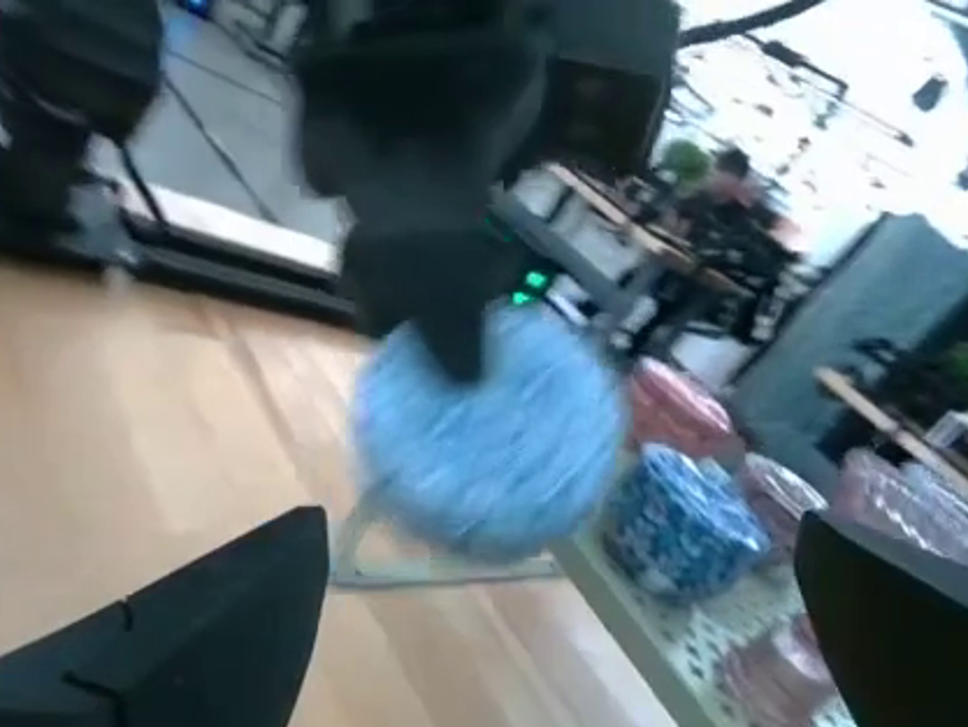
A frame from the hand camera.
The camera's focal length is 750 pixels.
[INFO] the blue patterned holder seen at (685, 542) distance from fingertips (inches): 7.9
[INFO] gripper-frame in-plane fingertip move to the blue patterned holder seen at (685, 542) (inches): 2.5 right, 3.8 down
